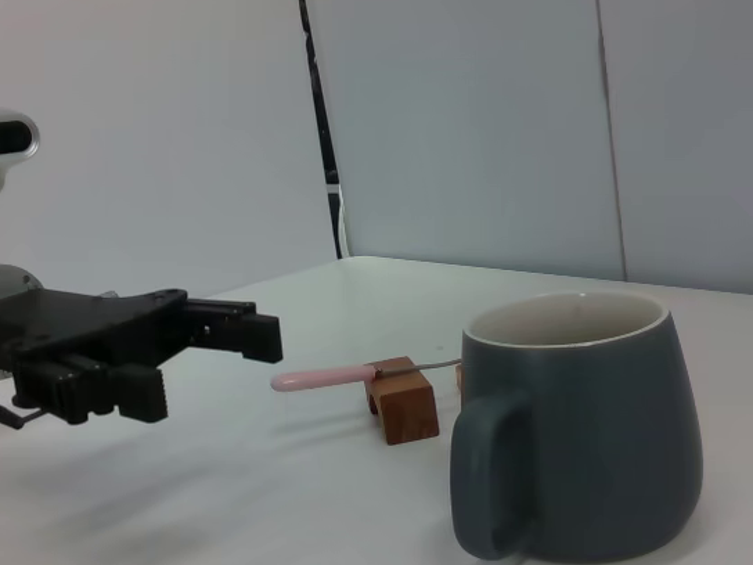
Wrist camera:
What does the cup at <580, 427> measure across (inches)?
3.8

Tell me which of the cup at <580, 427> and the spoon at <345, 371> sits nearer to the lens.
cup

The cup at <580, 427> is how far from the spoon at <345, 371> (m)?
0.192

